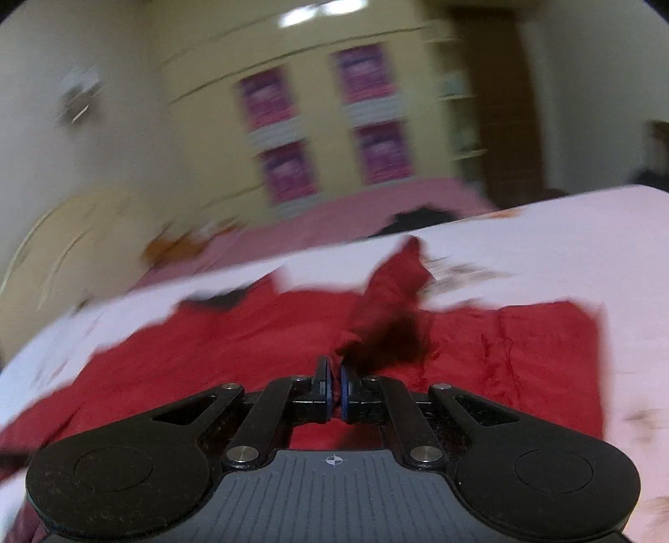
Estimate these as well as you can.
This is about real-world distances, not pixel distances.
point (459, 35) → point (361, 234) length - 2.29 m
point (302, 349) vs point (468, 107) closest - point (302, 349)
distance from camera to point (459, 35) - 1.90 m
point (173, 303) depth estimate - 0.51 m
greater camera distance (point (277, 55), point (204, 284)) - point (277, 55)
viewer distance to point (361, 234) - 1.32 m
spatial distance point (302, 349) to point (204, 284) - 0.33 m
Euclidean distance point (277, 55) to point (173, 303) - 2.14 m
